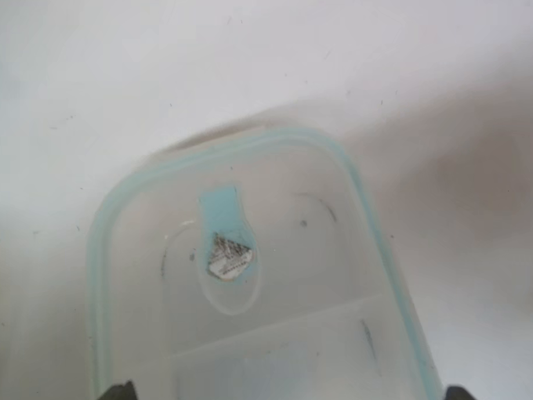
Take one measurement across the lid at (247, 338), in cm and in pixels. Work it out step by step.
Physical size ≈ 19.4 cm
Edge pixels: (93, 348), (418, 327)
Size in pixels = sqrt((418 - 93)^2 + (348 - 327)^2) = 326 px
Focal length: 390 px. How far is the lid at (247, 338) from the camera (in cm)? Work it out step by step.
Depth = focal length * physical size / size in pixels = 390 * 19.4 / 326 = 23.2 cm
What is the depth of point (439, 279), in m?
0.23
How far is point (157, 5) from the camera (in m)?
0.33
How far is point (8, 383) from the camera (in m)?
0.24
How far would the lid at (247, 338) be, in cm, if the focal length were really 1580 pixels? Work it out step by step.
Depth = focal length * physical size / size in pixels = 1580 * 19.4 / 326 = 94.0 cm
